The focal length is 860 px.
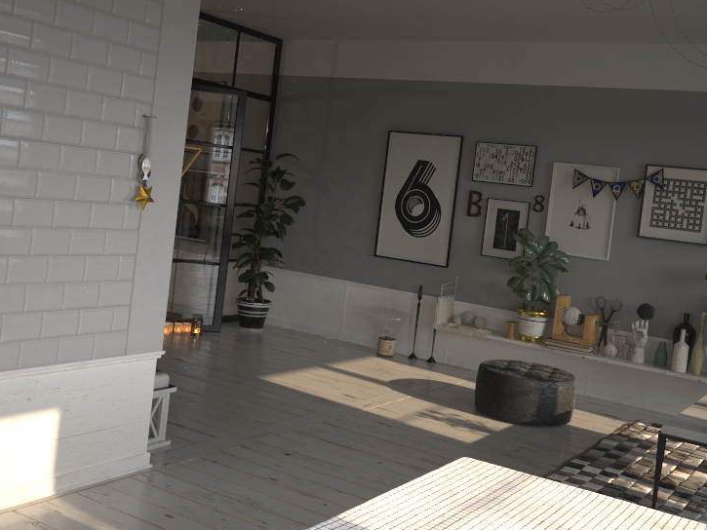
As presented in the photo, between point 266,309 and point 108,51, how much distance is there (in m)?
5.01

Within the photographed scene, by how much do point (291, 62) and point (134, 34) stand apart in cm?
521

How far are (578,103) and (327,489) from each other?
172 inches

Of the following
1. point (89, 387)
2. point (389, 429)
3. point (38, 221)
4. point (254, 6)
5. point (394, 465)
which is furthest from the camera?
point (254, 6)

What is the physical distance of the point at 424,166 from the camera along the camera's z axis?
813cm

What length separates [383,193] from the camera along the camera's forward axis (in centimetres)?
839

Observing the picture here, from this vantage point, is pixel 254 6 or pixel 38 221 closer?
pixel 38 221

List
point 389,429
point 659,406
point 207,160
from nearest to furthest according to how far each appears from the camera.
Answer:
point 389,429, point 659,406, point 207,160

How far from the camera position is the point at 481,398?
6.24 metres

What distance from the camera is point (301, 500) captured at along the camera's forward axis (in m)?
4.22

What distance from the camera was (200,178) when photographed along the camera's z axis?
8.14 meters

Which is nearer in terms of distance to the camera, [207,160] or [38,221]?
[38,221]

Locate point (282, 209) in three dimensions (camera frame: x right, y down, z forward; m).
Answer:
(-0.70, -0.55, 8.57)

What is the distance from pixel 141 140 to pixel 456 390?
3.77 metres

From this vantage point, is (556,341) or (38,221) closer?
(38,221)

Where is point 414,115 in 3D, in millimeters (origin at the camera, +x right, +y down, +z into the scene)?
(590, -1438, 8206)

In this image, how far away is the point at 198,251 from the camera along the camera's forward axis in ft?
26.9

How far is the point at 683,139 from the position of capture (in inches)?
268

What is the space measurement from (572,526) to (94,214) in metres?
2.67

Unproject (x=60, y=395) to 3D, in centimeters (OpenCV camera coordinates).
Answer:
(-130, 58, 397)

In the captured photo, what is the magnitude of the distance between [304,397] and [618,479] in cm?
228

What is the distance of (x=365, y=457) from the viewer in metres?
4.98

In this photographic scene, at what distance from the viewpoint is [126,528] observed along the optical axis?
12.2 feet
